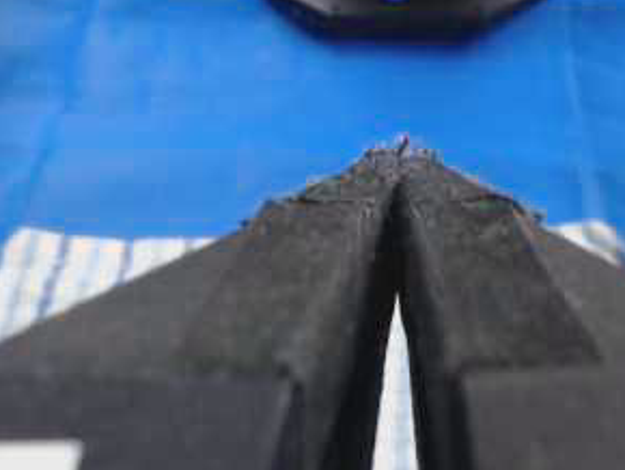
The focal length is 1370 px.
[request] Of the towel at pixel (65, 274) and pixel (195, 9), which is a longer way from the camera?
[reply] pixel (195, 9)
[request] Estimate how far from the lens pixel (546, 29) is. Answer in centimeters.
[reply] 72.6
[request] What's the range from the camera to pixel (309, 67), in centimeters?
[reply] 71.0
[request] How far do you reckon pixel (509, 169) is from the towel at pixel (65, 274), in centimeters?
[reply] 51.0
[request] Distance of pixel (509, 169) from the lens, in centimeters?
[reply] 64.3
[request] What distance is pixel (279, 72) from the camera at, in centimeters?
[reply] 71.0
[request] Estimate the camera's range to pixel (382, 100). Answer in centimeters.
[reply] 68.8
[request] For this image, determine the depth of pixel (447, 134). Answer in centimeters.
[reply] 66.4
